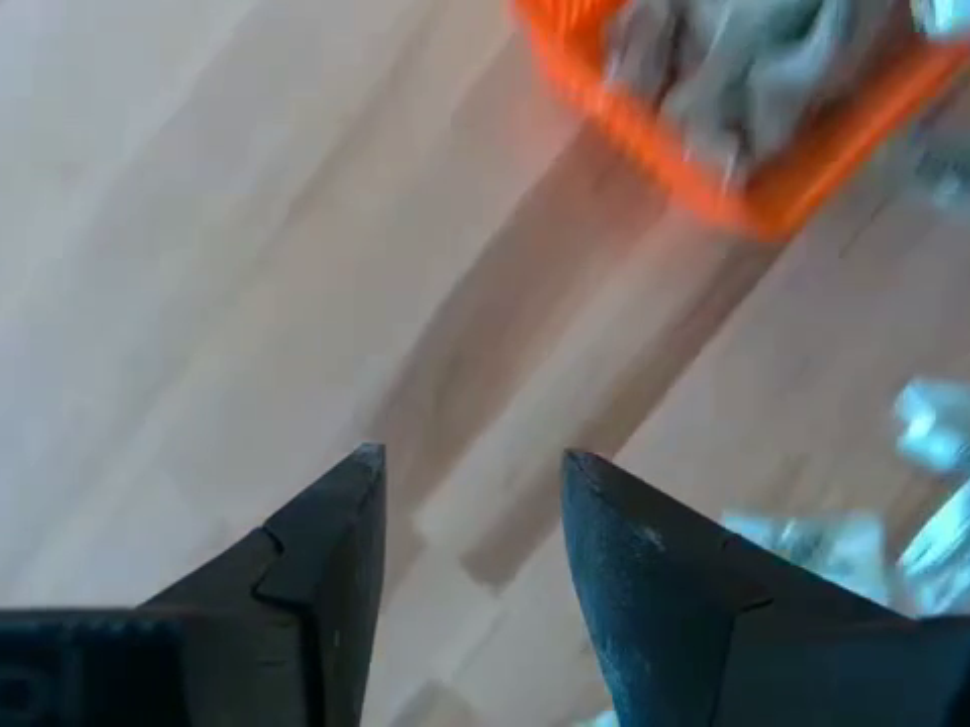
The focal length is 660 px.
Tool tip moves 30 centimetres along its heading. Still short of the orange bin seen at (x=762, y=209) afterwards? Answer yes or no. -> no
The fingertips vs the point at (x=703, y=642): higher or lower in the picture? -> higher
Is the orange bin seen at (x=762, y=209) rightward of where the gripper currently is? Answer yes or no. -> yes
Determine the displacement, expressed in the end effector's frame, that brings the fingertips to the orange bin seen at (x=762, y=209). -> 9.9 centimetres right / 3.2 centimetres up / 11.9 centimetres forward
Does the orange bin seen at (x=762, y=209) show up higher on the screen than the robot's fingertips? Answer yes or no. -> yes
